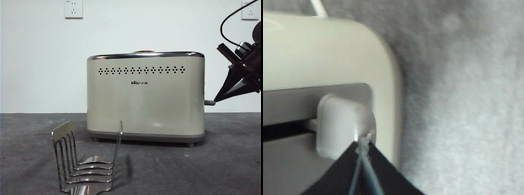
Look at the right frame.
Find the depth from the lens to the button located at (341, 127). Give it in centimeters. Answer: 14.3 cm.
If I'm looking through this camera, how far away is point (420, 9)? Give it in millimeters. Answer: 206 mm.
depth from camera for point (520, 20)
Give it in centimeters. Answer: 17.0 cm.
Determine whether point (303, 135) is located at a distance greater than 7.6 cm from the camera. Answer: Yes.
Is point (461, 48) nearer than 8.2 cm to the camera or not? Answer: No.
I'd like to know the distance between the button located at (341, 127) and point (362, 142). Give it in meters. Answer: 0.021 m.
